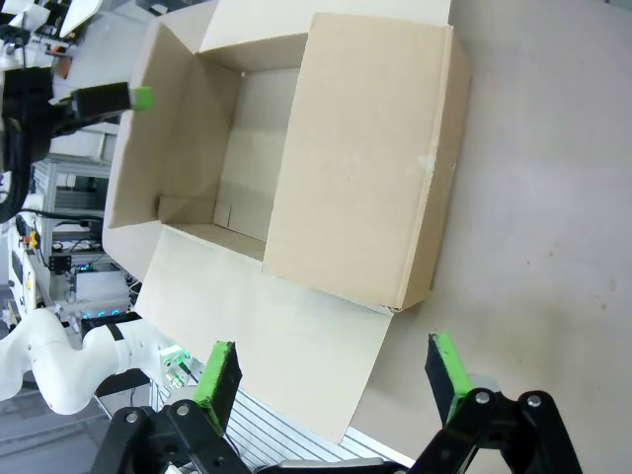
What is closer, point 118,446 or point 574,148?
point 118,446

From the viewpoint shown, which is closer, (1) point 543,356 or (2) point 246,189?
(1) point 543,356

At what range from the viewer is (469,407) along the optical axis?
9.2 centimetres

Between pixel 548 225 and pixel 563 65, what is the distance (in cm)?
16.5

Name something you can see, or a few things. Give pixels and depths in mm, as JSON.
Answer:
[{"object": "box", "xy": [246, 168], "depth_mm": 485}]

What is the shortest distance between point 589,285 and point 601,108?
0.560 ft

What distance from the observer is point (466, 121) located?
34.0 cm

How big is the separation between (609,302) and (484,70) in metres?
0.266

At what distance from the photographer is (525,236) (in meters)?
0.307

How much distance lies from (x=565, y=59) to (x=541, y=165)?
0.386ft

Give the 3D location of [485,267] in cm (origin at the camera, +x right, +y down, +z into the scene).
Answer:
(17.6, 1.9, 33.5)

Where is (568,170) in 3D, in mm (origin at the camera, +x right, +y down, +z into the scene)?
(243, -73, 273)

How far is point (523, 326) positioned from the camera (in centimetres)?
30.9

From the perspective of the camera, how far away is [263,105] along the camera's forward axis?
0.468 m

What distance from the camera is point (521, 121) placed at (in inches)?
11.82

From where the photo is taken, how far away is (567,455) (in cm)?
6.9

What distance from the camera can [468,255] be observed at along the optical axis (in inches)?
13.66

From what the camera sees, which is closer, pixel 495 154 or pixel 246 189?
pixel 495 154
